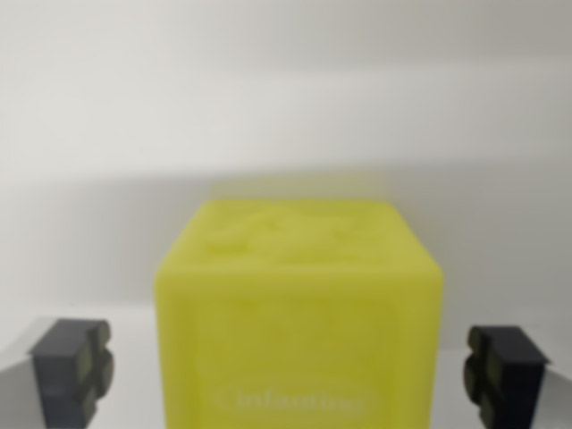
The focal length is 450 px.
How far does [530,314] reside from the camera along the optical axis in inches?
5.54

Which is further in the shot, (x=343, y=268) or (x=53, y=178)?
(x=53, y=178)

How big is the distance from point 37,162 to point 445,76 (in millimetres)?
115

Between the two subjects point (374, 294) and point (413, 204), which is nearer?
point (374, 294)

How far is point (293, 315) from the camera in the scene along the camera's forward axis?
0.088 meters

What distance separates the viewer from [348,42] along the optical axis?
0.388ft

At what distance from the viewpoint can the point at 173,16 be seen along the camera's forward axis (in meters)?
0.117

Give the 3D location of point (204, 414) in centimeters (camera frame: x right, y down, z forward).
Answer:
(-1.8, 4.0, 9.3)

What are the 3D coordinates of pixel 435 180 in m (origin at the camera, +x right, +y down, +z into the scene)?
(0.041, -0.010, 0.129)

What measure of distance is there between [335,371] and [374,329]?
0.46 inches

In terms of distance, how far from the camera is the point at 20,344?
0.090 m

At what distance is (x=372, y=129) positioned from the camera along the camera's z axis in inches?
4.91

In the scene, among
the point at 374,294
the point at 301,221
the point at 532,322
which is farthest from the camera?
the point at 532,322

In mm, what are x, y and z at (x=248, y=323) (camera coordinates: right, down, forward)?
(-9, 21, 88)

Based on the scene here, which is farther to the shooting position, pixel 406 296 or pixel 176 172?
pixel 176 172

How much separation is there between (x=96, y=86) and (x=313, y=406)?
97 mm

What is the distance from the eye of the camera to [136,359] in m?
0.147

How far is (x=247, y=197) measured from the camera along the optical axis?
0.131 m

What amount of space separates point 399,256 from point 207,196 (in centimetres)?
6.1

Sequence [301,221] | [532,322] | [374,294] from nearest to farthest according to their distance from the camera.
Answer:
[374,294], [301,221], [532,322]

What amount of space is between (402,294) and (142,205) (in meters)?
0.081

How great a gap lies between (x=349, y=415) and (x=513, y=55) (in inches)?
3.85

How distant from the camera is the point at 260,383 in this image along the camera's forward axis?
0.091 meters
